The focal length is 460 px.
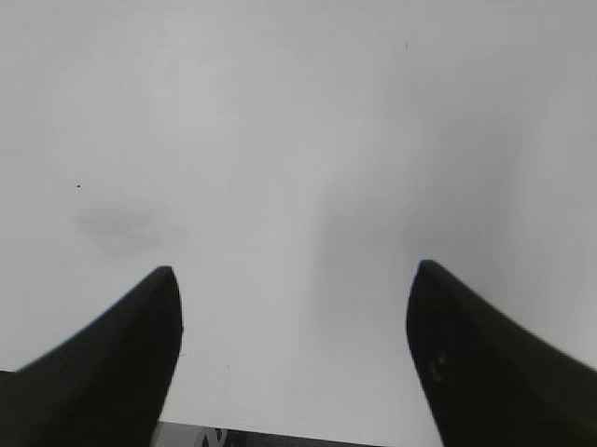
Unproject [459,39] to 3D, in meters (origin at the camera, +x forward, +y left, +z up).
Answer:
(0.262, -0.090, 0.095)

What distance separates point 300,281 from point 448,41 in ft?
0.55

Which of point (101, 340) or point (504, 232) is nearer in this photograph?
point (101, 340)

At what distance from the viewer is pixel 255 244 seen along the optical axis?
289 millimetres

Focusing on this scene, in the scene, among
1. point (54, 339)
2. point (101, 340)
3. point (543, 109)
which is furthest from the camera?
point (54, 339)

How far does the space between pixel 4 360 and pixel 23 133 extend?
0.504 feet

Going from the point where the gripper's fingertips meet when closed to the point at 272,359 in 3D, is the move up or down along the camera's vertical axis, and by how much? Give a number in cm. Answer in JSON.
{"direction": "down", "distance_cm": 7.5}

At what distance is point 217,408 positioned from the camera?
1.007ft

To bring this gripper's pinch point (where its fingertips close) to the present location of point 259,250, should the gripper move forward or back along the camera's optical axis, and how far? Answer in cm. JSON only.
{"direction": "forward", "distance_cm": 16.8}

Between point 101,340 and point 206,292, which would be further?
point 206,292

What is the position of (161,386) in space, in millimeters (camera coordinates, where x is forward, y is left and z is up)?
(106, 32, -41)

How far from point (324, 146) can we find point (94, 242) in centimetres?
15.8

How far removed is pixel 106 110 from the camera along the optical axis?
0.917 ft

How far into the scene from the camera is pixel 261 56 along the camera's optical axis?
26.9 centimetres

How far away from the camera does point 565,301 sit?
28.6cm

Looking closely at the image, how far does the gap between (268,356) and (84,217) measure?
0.15 m

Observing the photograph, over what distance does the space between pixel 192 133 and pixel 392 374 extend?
0.654ft

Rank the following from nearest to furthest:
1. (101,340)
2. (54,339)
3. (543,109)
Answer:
(101,340), (543,109), (54,339)

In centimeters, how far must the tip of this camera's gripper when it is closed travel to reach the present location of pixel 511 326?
5.3

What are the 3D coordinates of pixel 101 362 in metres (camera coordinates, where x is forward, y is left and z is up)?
(0.076, 0.033, -0.026)

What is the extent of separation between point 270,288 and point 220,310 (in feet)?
0.12

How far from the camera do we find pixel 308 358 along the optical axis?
0.30 metres

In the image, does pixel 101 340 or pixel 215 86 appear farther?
pixel 215 86

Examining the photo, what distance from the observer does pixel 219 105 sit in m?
0.28

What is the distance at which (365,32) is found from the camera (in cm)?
26.4

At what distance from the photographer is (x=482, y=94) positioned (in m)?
0.27

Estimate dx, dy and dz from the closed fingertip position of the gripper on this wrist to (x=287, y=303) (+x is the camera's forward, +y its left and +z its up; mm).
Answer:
(173, 7, -37)
